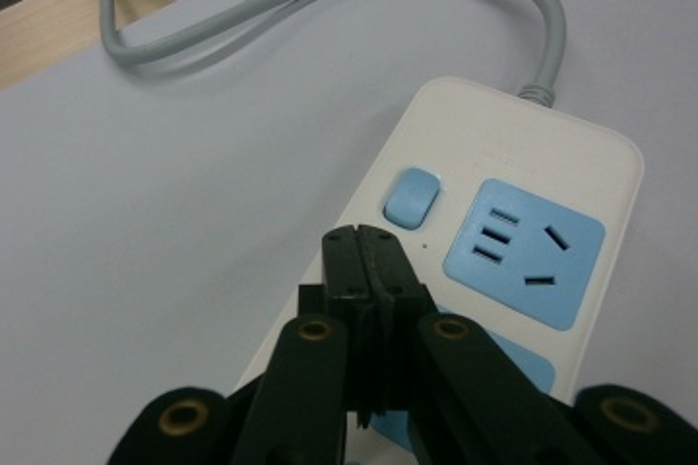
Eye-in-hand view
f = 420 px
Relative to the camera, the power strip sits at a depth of 12.2 centimetres.
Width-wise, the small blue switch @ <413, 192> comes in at 1.2 centimetres.
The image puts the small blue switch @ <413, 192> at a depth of 12.3 centimetres.
